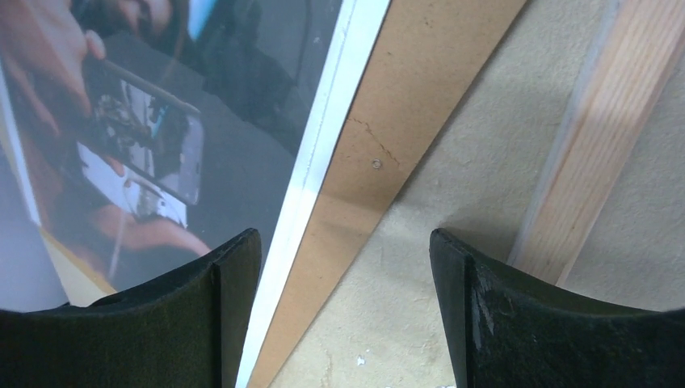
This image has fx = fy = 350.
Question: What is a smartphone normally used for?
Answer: It is normally used for calling, messaging, taking photos and running apps.

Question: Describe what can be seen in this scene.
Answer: Two black gripper fingers reach in from the bottom over a pale, slightly marked surface. A brown strip with a white edge runs diagonally beside a dark glossy area showing a hand and a phone, and another light wood-toned strip lies on the right.

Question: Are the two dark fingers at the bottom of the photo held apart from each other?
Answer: Yes, there is a gap between them.

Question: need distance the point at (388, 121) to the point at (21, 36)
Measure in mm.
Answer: The distance is about 280 mm.

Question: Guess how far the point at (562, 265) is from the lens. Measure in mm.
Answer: I'd say 131 mm.

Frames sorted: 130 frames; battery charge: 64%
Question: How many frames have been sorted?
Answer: 130 frames have been sorted.

